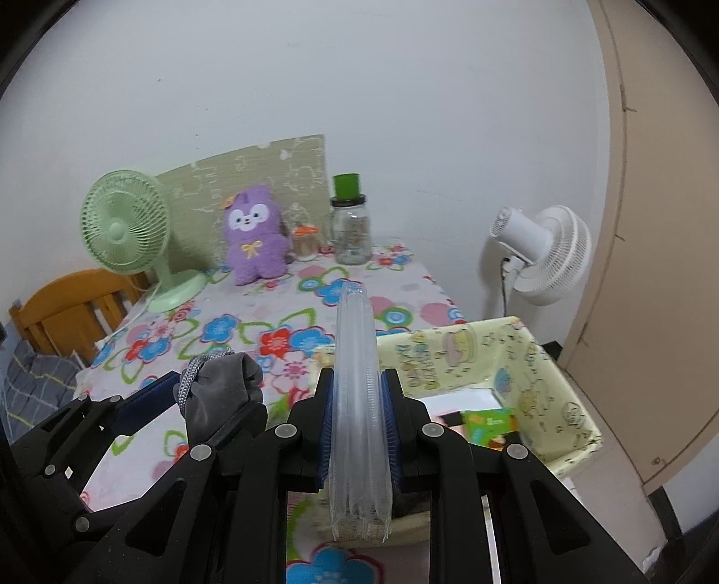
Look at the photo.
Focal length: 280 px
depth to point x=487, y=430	209 millimetres.
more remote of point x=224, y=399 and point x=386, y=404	Point x=224, y=399.
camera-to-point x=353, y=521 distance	70 millimetres.
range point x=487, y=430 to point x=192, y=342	444 millimetres.
